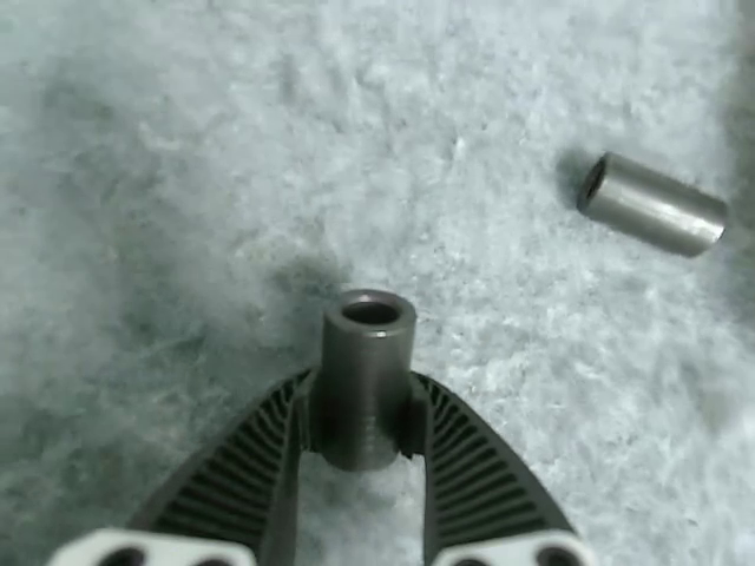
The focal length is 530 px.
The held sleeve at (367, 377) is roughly 18 mm across.
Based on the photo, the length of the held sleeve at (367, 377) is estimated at 37 mm.
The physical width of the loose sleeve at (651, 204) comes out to 18 mm.
